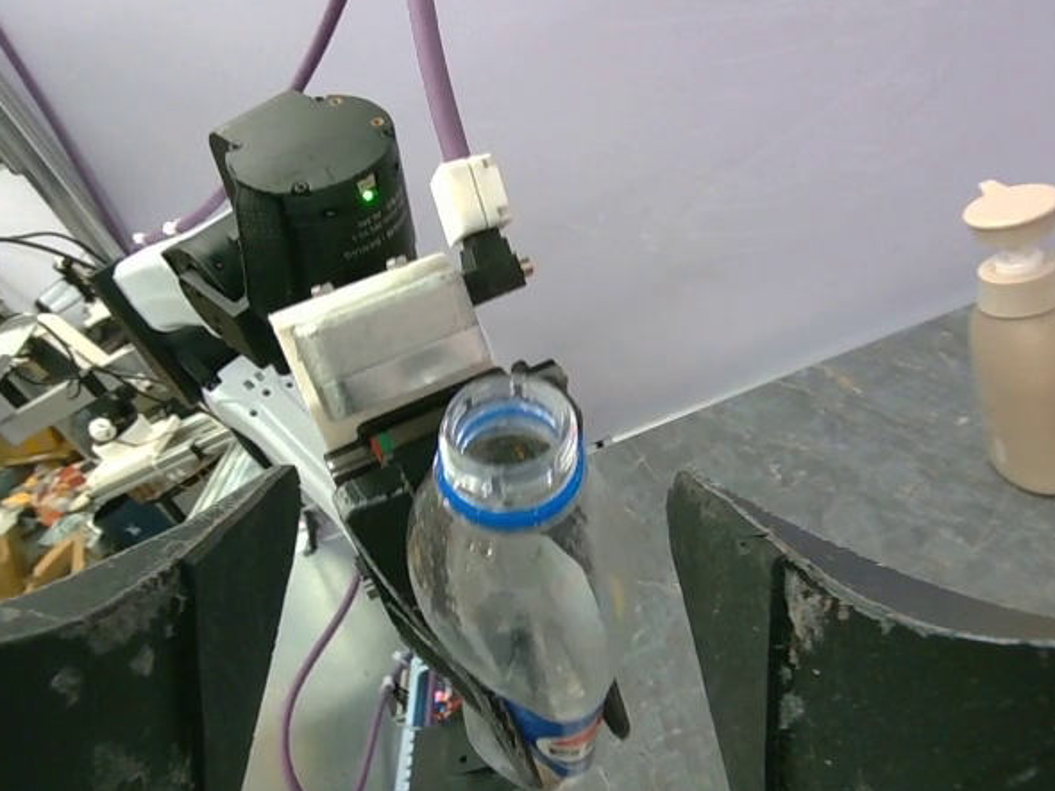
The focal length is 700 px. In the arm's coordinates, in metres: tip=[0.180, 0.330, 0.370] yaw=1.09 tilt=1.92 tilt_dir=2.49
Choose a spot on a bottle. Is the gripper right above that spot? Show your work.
Bottle: pixel (517, 530)
Spot straight below the gripper: (482, 482)
Error right in the image ≈ 0.006 m
Error up in the image ≈ -0.016 m
Image right, in the arm's axes = (cos(yaw), sin(yaw)) = (cos(1.09), sin(1.09)) = (0.462, 0.887)
Image up, in the arm's axes = (-sin(yaw), cos(yaw)) = (-0.887, 0.462)
Move = error right * image right + error up * image up = 0.006 * (0.462, 0.887) + (-0.016) * (-0.887, 0.462) = (0.017, -0.002) m
Goal = tip + move = (0.180, 0.330) + (0.017, -0.002) = (0.197, 0.328) m
Distance to move = sqrt(0.017^2 + (-0.002)^2) = 0.017 m
Lined up (within 0.02 m)? 0.017 < 0.02, so yes
